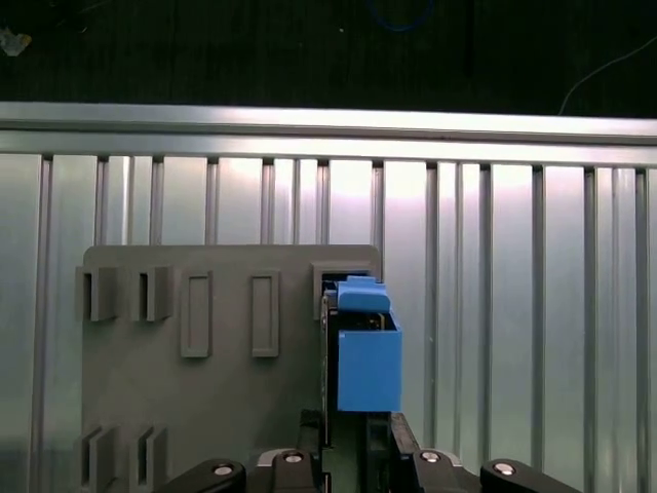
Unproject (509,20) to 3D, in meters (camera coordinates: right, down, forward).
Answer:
(0.490, -0.628, 1.089)

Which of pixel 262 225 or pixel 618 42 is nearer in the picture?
pixel 262 225

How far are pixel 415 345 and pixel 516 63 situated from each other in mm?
1077

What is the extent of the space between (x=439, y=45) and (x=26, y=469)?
46.35 inches

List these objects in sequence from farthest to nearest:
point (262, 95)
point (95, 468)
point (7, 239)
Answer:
point (262, 95) → point (7, 239) → point (95, 468)

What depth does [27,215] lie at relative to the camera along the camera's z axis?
0.281m

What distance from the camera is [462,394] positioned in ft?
0.961

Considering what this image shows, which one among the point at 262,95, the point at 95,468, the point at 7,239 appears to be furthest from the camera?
the point at 262,95

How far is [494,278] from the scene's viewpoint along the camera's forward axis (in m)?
0.295

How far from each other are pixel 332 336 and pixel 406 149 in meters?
0.200

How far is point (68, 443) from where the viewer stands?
279 millimetres

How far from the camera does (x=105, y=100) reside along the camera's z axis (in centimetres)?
104.5

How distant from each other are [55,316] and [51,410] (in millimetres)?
65

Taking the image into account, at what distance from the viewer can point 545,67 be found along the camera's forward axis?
1.090 m

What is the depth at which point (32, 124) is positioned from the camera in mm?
281

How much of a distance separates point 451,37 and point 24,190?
1101 mm

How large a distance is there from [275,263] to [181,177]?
3.60 inches

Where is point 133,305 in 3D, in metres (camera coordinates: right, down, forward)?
(-0.125, 0.034, 0.258)

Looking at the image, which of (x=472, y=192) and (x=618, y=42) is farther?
(x=618, y=42)

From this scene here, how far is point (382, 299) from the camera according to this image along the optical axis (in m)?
0.128

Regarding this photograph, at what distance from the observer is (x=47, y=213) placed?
11.12 inches

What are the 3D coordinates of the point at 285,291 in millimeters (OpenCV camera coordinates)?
(-30, 27, 280)

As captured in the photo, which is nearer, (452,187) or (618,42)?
(452,187)
